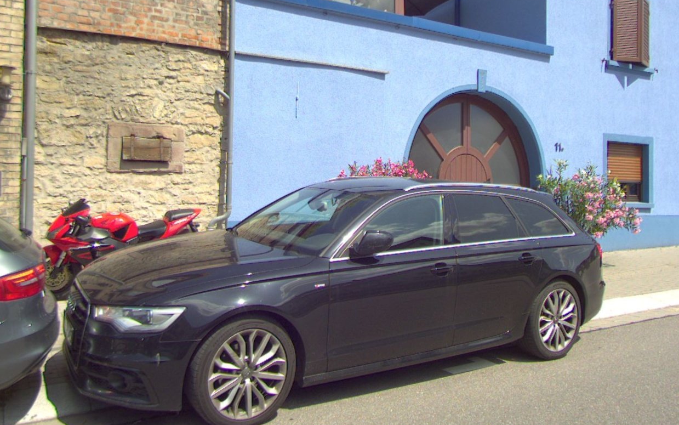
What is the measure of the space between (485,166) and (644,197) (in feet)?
12.6

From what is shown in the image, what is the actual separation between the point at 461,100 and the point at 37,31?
7.19 meters

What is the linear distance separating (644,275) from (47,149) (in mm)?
8833

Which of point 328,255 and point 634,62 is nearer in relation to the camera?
point 328,255

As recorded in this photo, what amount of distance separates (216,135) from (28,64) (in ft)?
7.96

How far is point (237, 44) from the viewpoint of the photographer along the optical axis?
7.37 meters

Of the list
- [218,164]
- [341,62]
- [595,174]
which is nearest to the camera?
[218,164]

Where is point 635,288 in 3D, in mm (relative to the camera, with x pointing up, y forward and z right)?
(-961, 7618, 3930)

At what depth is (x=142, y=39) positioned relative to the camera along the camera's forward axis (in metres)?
6.70

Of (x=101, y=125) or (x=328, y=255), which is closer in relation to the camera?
(x=328, y=255)

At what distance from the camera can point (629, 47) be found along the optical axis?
11915mm

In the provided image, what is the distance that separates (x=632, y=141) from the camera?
502 inches

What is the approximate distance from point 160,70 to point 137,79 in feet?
1.08

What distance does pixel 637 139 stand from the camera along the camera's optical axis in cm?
1261

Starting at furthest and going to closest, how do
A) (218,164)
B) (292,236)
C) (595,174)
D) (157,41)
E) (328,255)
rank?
(595,174) → (218,164) → (157,41) → (292,236) → (328,255)

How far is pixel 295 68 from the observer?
780 centimetres

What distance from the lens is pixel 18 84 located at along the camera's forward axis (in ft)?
19.6

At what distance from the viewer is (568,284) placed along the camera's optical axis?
5.02 m

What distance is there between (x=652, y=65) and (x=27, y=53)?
1294 cm

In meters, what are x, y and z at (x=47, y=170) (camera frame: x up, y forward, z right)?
(0.48, 6.25, -3.53)

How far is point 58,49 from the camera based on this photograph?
6.19m

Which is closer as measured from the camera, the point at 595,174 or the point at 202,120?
the point at 202,120

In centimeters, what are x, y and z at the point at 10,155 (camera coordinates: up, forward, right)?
(58, 555, -356)
